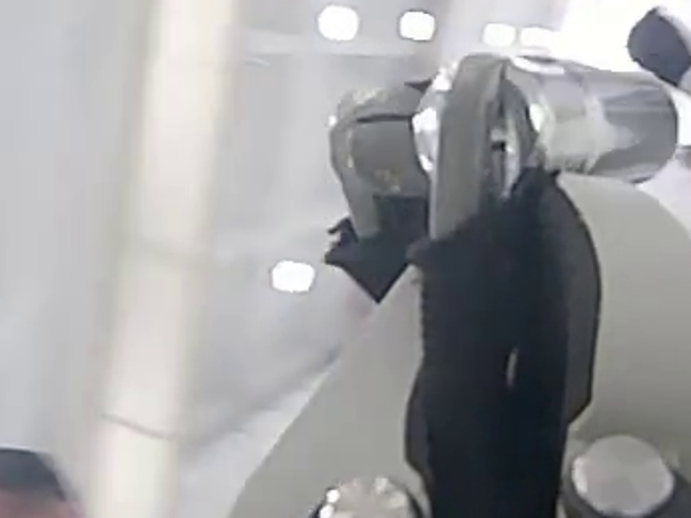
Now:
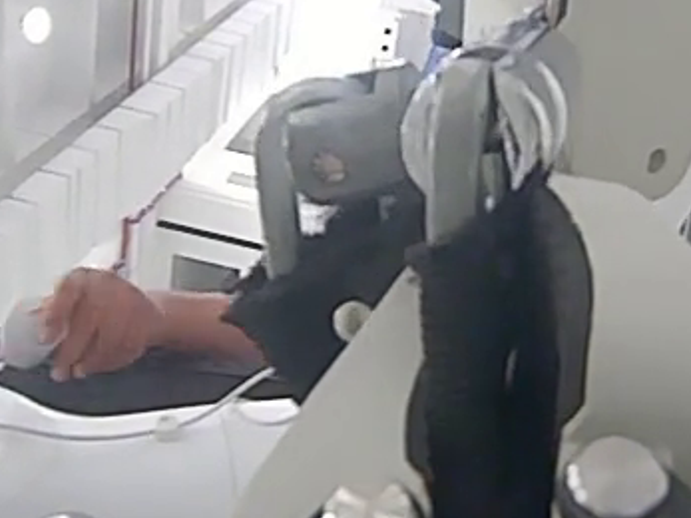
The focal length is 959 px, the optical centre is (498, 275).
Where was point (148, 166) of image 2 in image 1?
hidden
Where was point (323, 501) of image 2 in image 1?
on the gripper
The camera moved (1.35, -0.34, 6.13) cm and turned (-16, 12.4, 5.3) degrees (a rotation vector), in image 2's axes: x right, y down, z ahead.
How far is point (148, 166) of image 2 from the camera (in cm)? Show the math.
In image 1: hidden, so can't triangulate
Estimated depth ≈ 550.7 cm
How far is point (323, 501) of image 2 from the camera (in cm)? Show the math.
In image 1: it moves with the camera, so can't triangulate
Estimated depth ≈ 9.2 cm
